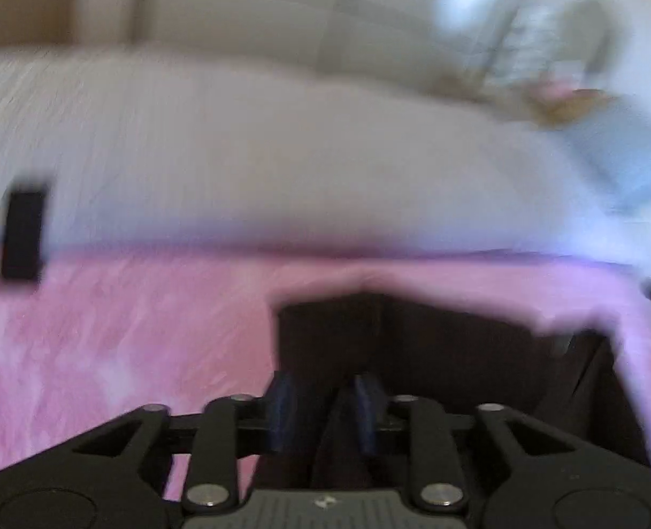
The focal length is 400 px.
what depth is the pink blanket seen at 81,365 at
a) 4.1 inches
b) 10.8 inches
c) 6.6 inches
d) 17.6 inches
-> d
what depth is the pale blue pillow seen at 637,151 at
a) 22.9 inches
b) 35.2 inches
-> b
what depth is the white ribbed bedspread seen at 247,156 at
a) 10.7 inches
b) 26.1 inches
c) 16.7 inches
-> b
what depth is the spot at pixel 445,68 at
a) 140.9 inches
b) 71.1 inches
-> b
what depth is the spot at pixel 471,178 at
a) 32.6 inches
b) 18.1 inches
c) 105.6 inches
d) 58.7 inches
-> a
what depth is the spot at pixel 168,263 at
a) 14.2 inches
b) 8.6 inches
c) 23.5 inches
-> c
